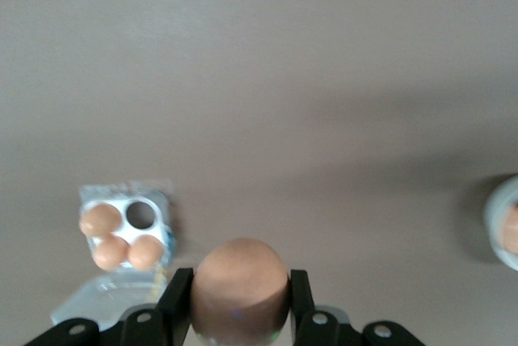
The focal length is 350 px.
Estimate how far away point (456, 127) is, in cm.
38.8
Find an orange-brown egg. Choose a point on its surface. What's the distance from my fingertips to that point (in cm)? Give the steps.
Where the fingertips would meet: pixel (243, 289), depth ≈ 16.4 cm
Orange-brown egg: pixel (110, 254), depth ≈ 42.8 cm
Ahead = object depth - fingertip depth = 42.8 - 16.4 = 26.4 cm
Right of the fingertips ≈ -18.0 cm
Down from the fingertips ≈ 5.5 cm
Distance = √(ahead² + right² + down²) = √(26.4² + (-18.0)² + 5.5²) = 32.4 cm
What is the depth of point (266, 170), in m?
0.43
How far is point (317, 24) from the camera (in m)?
0.37
